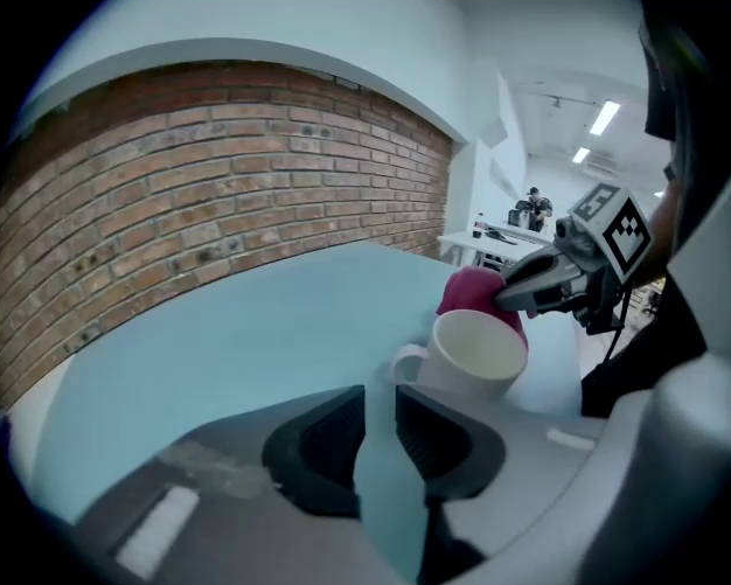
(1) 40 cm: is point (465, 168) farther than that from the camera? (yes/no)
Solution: yes
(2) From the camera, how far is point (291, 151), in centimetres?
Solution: about 46.2 cm
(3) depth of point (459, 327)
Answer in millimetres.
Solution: about 145 mm
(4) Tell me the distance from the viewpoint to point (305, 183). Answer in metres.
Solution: about 0.539 m
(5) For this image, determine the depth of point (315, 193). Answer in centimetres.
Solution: about 57.7 cm
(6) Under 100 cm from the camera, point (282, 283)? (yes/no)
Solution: yes
